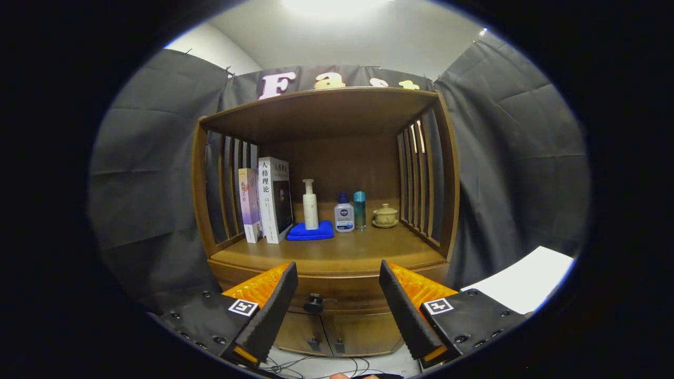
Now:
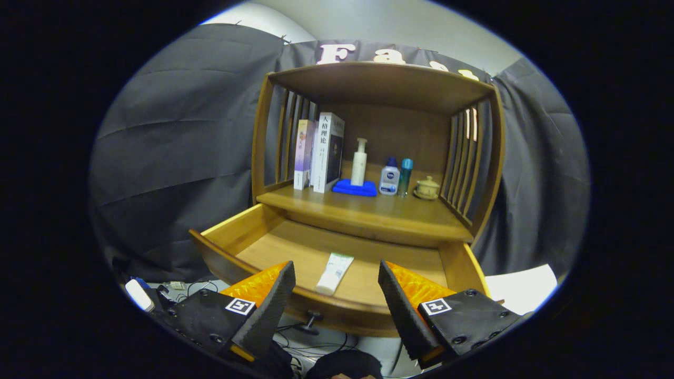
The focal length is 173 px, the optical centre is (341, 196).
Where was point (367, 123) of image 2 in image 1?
[312, 159]
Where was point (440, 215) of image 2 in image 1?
[405, 242]
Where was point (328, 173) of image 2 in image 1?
[279, 222]
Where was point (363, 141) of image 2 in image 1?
[309, 181]
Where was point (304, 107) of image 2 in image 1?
[243, 152]
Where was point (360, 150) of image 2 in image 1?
[308, 192]
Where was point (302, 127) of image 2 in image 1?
[242, 176]
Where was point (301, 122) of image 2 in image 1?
[240, 171]
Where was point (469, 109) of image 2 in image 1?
[414, 123]
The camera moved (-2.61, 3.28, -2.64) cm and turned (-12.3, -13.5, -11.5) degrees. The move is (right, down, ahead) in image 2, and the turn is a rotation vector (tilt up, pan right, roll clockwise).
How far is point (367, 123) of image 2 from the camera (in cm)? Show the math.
Same point in image 1: (312, 159)
Lens distortion: too large to triangulate
Depth ≈ 60.5 cm
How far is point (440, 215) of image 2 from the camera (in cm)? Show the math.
Same point in image 1: (405, 242)
Lens distortion: too large to triangulate
Depth ≈ 40.2 cm
